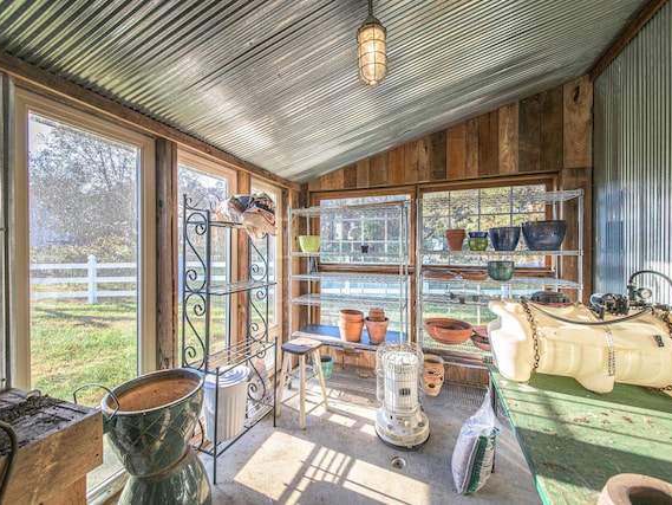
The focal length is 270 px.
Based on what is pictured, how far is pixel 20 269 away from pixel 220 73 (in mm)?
1189

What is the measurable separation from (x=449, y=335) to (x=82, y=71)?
257cm

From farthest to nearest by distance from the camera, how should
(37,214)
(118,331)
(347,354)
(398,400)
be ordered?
(347,354) → (398,400) → (118,331) → (37,214)

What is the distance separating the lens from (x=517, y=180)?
233 centimetres

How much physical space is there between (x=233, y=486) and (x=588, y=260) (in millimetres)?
2901

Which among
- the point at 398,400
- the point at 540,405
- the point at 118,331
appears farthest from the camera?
the point at 398,400

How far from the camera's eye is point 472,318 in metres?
2.51

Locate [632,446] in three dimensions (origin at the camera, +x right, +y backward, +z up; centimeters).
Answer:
(84, -73, -55)

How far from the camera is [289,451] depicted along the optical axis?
1.82m

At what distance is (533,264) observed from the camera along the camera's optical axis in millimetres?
2352

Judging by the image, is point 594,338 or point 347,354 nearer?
point 594,338

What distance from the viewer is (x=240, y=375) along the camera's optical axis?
1.84 metres

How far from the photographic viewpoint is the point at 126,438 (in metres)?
1.08

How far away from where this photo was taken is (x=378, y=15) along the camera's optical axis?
1182 millimetres

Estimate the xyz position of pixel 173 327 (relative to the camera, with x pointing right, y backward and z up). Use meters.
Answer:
(-1.01, -1.75, -0.46)

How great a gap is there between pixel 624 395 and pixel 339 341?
5.79 feet

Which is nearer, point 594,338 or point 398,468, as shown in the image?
point 594,338

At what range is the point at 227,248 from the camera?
226cm

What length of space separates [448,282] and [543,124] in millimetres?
1544

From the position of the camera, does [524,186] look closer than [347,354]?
Yes

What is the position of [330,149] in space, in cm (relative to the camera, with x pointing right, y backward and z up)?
(-4, -235, 89)

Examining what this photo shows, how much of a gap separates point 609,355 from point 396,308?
1536 millimetres

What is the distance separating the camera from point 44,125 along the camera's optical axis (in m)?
1.27
